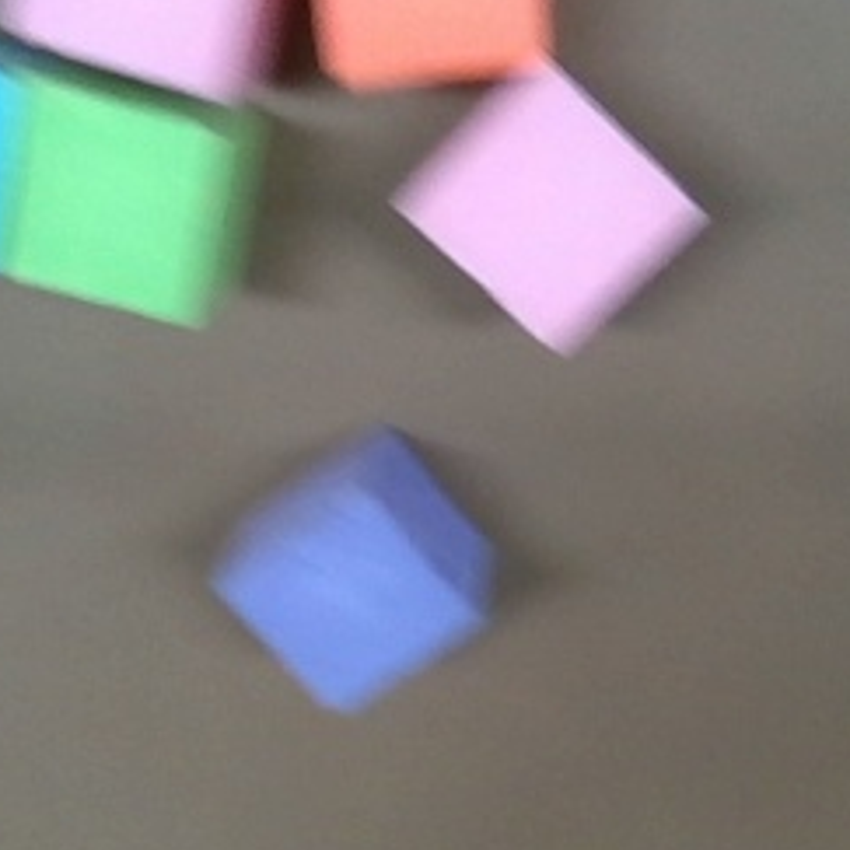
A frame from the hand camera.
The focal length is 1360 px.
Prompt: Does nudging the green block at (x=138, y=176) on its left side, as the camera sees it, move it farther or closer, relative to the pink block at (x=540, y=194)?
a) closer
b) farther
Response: a)

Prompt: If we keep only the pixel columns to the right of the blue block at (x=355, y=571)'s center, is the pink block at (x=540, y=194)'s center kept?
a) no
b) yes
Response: b)

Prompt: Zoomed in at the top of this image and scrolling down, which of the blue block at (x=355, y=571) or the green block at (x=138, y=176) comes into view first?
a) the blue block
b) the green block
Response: b)

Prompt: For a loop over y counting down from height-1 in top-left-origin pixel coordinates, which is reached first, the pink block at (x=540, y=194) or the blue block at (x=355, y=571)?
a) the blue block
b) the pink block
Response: a)

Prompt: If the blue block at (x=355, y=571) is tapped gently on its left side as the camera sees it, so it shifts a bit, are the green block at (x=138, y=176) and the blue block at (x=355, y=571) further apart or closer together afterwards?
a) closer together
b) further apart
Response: b)

